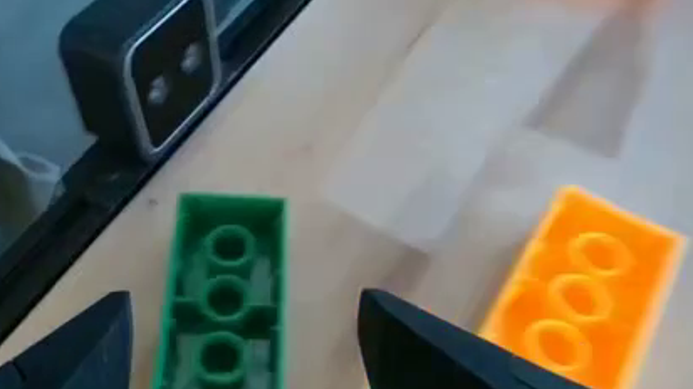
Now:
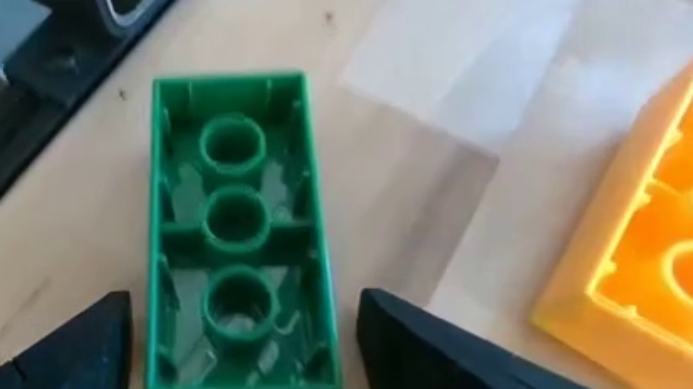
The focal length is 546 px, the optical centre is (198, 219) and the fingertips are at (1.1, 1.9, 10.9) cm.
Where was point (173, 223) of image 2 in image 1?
[182, 297]
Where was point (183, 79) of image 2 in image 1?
[200, 195]
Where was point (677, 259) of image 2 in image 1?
[540, 332]
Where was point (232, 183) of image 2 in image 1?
[227, 272]
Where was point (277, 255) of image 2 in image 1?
[253, 331]
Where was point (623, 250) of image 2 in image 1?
[502, 325]
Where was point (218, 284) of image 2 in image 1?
[208, 342]
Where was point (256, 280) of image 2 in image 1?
[234, 341]
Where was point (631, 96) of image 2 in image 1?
[527, 211]
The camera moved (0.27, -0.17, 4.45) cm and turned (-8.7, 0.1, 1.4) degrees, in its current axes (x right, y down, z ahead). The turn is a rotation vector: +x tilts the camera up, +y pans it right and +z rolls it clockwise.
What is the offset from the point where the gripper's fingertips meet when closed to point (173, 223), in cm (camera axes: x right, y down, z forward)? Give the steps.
In image 1: (182, 297)
Lens distortion: small
With the camera's turn undone = (182, 297) rotated by (8.7, -0.1, -1.4) degrees = (182, 214)
Shift in x = 182 − 173 = 9 px, too small to triangulate
Estimated depth ≈ 10.1 cm
Right of the camera = (x − centre x) × depth / focal length = (173 − 198) × 10.1 / 546 = -0.5 cm
Down from the camera = (y − centre y) × depth / focal length = (223 − 219) × 10.1 / 546 = 0.1 cm
From the fingertips = (right, down, depth) − fingertips = (-0.5, 0.1, 10.1) − (1.1, 1.9, 10.9) = (-1.6, -1.8, -0.8) cm
Between the fingers? no
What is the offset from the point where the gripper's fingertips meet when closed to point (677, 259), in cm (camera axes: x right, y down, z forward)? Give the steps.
In image 1: (540, 332)
Lens distortion: small
With the camera's turn undone = (540, 332) rotated by (8.7, -0.1, -1.4) degrees = (534, 239)
Shift in x = 534 − 677 = -143 px
Pixels from centre = 534 − 198 = 336 px
Depth = (focal length × move right − pixels from centre × move ahead) / shift = (546 × 0.27 − 336 × 4.45) / (-143) = (147.42 − 1495.2) / (-143) = -1347.78 / (-143) = 9.4 cm
Right of the camera = (x − centre x) × depth / focal length = (677 − 198) × 9.4 / 546 = 8.2 cm
Down from the camera = (y − centre y) × depth / focal length = (259 − 219) × 9.4 / 546 = 0.7 cm
From the fingertips = (right, down, depth) − fingertips = (8.2, 0.7, 9.4) − (1.1, 1.9, 10.9) = (7.1, -1.2, -1.5) cm
Between the fingers? no
